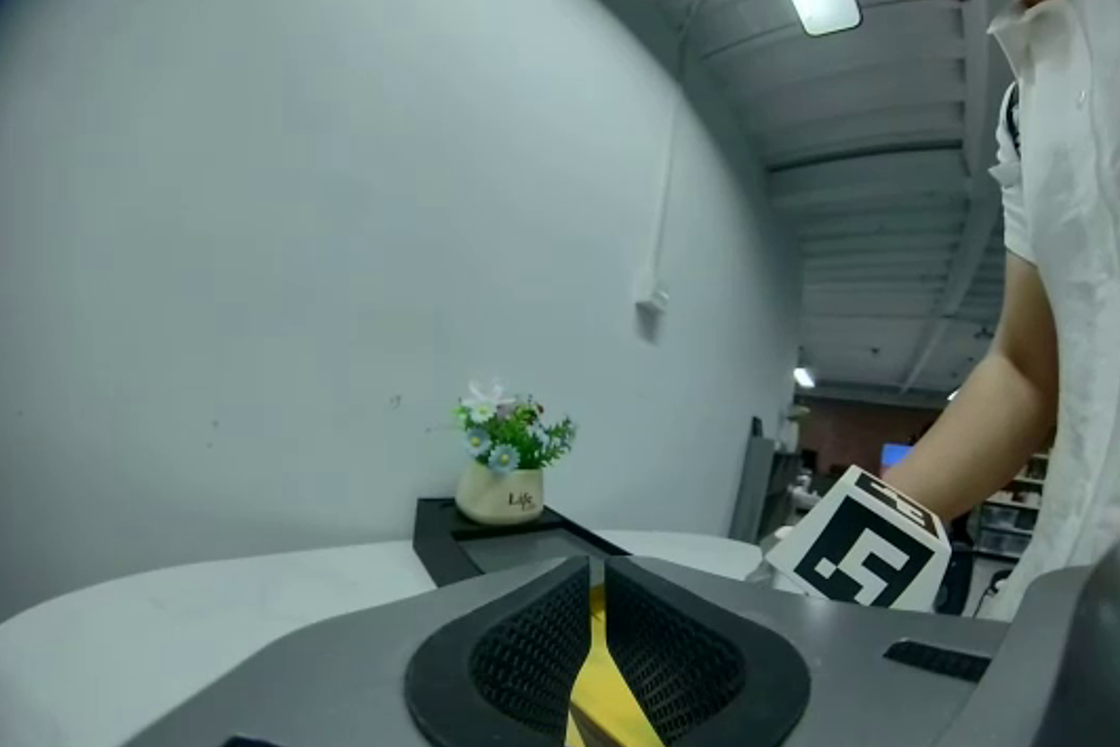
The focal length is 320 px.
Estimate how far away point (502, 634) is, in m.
0.06
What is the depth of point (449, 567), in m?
0.32
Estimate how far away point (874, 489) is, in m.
0.14
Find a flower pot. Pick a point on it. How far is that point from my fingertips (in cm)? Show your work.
Where the fingertips would meet: pixel (610, 549), depth ≈ 11.0 cm
Flower pot: pixel (493, 499), depth ≈ 39.5 cm
Forward = object depth − fingertip depth = 39.5 − 11.0 = 28.5 cm
Right of the fingertips ≈ -13.2 cm
Down from the fingertips ≈ 7.2 cm
Distance = √(forward² + right² + down²) = √(28.5² + (-13.2)² + 7.2²) = 32.2 cm
